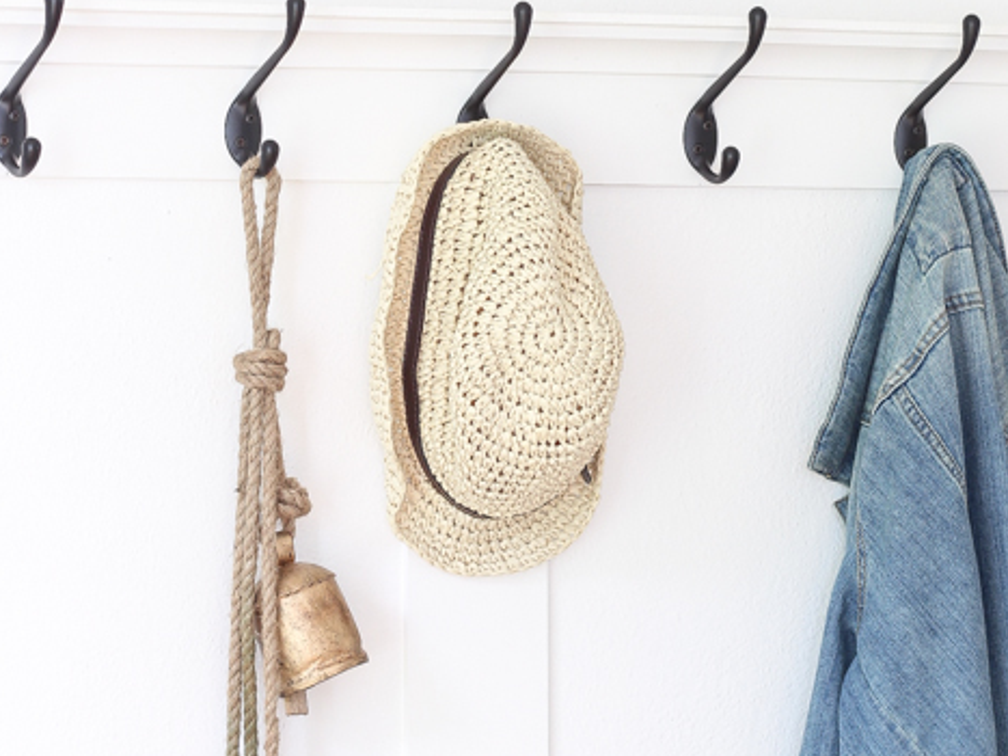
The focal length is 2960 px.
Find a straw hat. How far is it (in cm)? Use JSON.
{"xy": [493, 351], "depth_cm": 182.0}
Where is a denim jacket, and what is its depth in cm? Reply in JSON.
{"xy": [955, 711], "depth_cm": 185.8}
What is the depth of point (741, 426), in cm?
197.0
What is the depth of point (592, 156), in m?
1.94
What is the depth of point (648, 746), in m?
1.95
